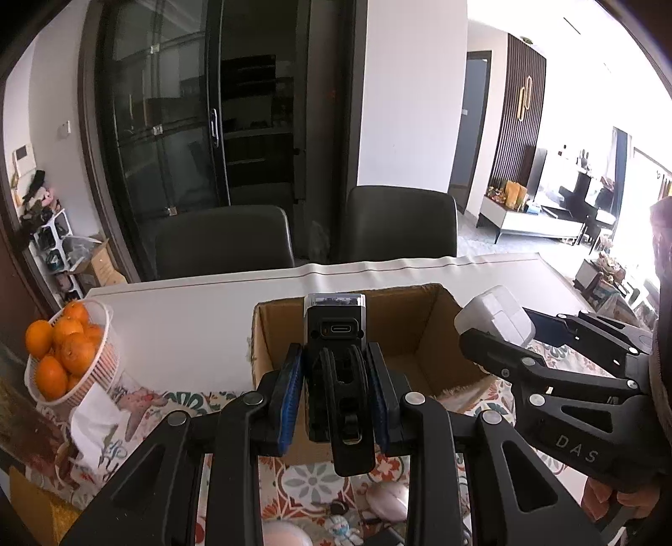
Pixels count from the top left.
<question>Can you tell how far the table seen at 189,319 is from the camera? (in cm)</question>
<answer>Roughly 45 centimeters</answer>
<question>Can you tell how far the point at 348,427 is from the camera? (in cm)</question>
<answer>Roughly 9 centimeters</answer>
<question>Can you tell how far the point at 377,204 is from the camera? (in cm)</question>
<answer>Roughly 75 centimeters</answer>
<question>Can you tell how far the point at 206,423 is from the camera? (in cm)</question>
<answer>Roughly 7 centimeters</answer>
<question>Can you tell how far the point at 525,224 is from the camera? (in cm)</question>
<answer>Roughly 218 centimeters</answer>
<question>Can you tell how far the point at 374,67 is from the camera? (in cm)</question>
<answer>Roughly 92 centimeters</answer>
